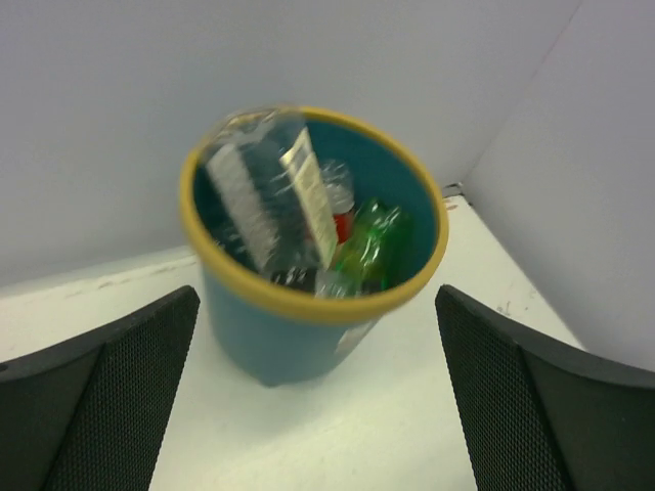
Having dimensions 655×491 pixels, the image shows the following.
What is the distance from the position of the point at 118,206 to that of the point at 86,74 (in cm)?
17.9

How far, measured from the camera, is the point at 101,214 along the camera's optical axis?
500 millimetres

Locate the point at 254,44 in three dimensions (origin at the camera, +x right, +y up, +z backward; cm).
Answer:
(-8.5, 21.8, -42.2)

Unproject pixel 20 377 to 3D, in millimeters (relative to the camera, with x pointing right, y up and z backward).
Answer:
(-54, -22, -68)

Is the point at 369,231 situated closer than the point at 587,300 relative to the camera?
Yes

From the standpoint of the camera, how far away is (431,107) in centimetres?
64.2

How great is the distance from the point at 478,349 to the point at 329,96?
0.477 metres

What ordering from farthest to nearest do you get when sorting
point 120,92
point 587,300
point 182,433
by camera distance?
point 587,300 > point 182,433 > point 120,92

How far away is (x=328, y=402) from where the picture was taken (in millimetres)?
522

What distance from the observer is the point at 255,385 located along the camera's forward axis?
0.514 meters

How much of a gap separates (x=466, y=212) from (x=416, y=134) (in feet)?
0.716

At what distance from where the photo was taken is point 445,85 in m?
0.615

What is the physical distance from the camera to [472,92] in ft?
2.165

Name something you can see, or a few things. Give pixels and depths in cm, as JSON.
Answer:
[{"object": "pale label", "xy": [310, 194], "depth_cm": 34.8}]

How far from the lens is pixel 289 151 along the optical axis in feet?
1.069

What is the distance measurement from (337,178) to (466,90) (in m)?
0.346

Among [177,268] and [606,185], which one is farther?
[606,185]

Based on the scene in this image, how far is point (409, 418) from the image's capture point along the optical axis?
53.4cm
